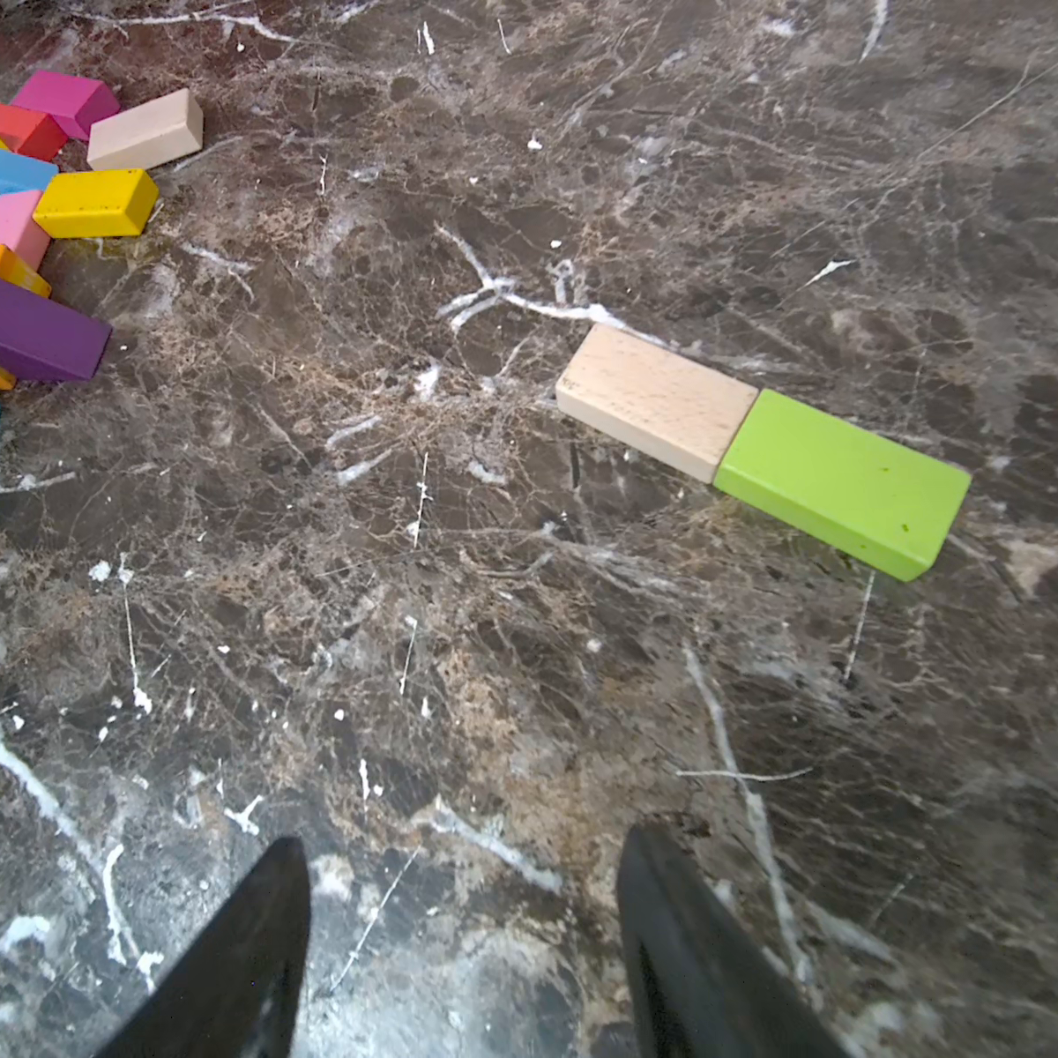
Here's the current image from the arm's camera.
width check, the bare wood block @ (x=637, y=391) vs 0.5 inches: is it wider yes
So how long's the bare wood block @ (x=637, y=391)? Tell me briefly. Lengthwise, the bare wood block @ (x=637, y=391) comes in at around 2.3 inches.
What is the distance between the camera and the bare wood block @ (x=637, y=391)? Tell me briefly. The range from the camera to the bare wood block @ (x=637, y=391) is 7.8 inches.
